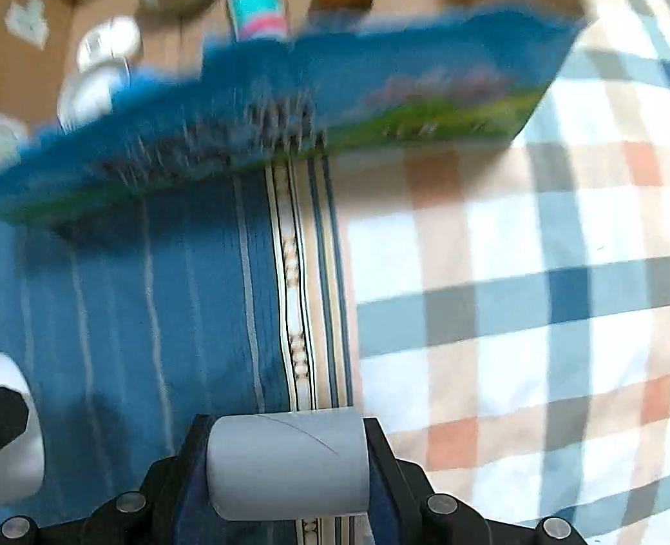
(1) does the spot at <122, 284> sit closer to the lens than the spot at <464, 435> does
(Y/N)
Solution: N
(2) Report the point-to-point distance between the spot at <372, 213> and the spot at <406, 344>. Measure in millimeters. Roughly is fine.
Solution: 77 mm
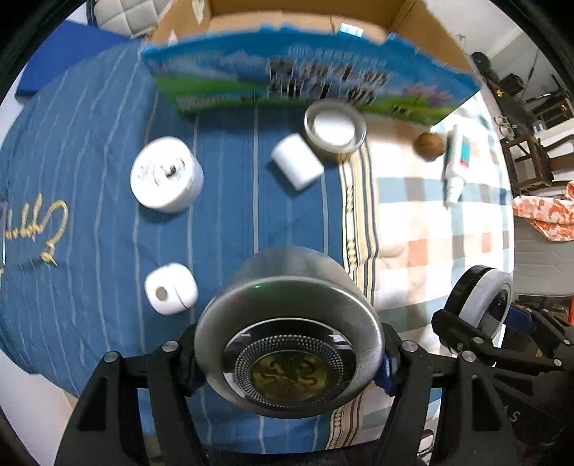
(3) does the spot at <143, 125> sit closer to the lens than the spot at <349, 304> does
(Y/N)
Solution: N
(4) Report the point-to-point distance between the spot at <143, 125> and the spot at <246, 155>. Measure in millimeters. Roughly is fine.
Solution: 145 mm
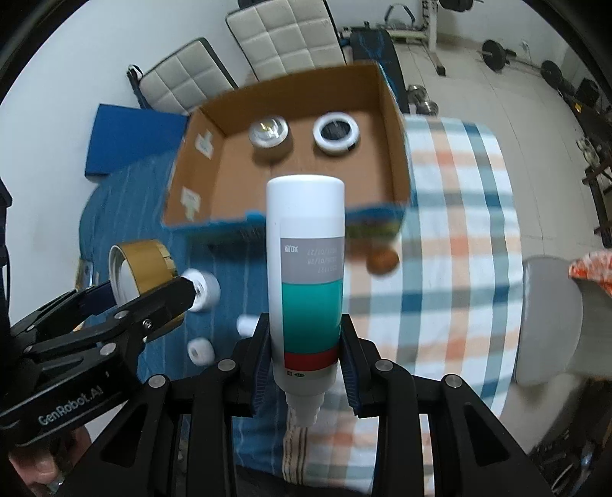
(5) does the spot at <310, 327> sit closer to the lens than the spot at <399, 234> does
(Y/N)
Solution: Y
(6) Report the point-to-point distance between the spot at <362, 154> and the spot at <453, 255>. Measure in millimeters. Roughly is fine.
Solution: 206 mm
